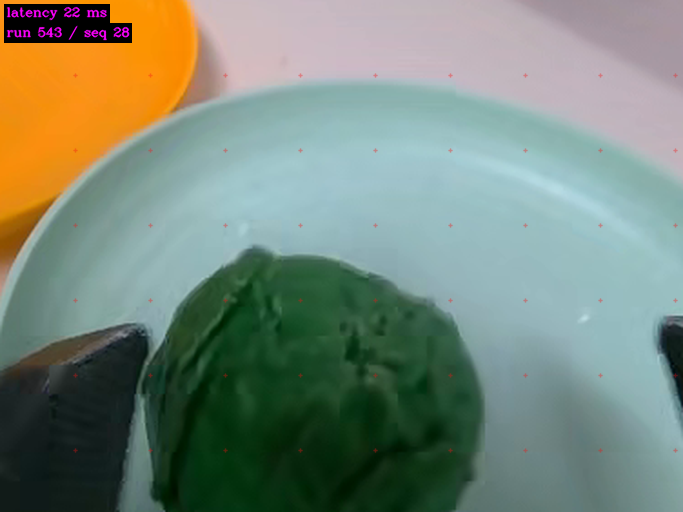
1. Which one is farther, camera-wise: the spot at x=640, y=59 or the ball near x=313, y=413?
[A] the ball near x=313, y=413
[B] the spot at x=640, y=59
[B]
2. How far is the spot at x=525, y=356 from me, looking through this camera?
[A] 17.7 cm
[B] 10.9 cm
[A]
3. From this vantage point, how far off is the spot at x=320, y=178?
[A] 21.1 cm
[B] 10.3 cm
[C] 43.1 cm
[A]
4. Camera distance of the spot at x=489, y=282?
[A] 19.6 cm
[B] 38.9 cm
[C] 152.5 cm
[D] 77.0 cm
[A]
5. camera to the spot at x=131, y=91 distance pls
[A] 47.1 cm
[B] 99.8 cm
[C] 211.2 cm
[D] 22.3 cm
[D]
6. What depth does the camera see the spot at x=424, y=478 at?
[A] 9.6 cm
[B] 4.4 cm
[A]
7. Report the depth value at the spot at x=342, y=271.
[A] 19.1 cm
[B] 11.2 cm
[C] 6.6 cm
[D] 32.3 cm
[B]
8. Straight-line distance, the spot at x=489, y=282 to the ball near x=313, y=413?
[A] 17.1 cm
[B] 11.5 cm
[B]
